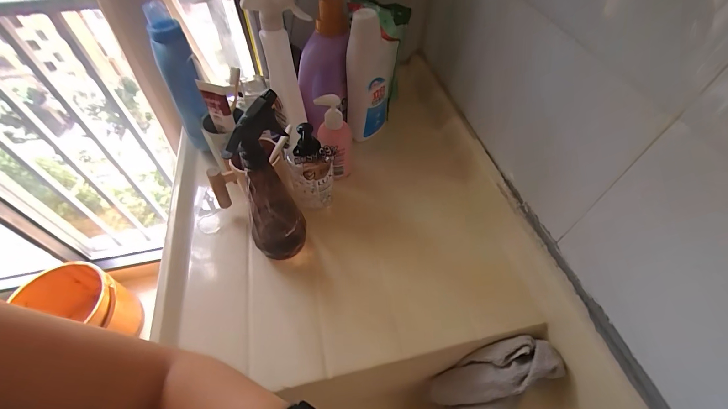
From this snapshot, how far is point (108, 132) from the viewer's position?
3.378 feet

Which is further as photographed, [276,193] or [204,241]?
[204,241]

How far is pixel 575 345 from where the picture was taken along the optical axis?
437mm

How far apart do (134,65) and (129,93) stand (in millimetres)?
327

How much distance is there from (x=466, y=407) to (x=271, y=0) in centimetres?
63.6

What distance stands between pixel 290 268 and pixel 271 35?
1.148 feet

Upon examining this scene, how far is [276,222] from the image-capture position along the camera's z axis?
49.0 cm

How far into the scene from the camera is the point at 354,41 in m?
0.55

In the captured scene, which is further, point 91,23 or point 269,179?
point 91,23

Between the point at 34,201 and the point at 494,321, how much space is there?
151.9cm

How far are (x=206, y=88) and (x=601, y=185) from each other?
57.8 centimetres

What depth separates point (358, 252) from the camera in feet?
1.75

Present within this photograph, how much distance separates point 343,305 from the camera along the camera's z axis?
18.87 inches

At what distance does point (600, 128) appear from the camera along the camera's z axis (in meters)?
1.02

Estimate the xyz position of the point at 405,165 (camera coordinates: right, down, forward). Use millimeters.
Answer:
(88, -82, 681)

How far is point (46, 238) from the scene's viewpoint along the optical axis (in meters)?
1.16

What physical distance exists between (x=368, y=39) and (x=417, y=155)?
0.819ft

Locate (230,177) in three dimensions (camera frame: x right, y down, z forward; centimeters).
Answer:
(-21.6, -4.4, 52.5)

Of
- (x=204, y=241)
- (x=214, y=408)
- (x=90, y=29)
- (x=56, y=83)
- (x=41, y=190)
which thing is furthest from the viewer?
(x=41, y=190)

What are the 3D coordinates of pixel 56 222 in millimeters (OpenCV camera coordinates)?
(-1179, 71, 1244)

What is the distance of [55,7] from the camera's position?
76.4cm

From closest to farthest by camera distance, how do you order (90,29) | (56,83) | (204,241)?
(204,241)
(90,29)
(56,83)

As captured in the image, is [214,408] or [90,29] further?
[90,29]
